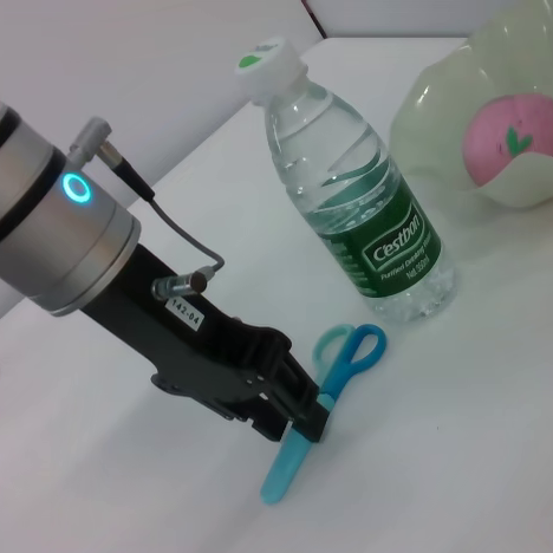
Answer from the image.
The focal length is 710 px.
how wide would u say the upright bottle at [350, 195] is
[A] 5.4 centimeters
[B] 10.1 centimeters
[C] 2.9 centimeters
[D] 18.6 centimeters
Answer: A
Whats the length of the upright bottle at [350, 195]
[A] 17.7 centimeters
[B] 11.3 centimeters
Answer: A
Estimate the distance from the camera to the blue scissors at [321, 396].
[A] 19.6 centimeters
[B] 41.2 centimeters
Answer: B
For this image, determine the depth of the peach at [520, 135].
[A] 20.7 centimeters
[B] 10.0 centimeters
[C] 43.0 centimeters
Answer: C
